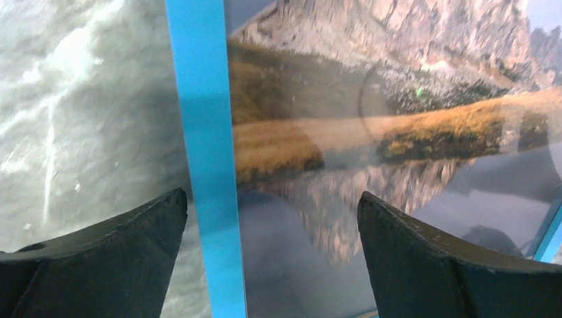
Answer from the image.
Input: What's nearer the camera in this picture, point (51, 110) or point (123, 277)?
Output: Point (123, 277).
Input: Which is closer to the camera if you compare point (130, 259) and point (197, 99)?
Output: Point (130, 259).
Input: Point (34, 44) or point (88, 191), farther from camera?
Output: Point (88, 191).
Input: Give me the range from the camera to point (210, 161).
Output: ~139mm.
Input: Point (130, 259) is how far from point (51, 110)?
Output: ~72mm.
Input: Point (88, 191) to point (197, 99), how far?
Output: ~68mm.
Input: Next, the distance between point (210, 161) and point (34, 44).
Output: ~78mm.
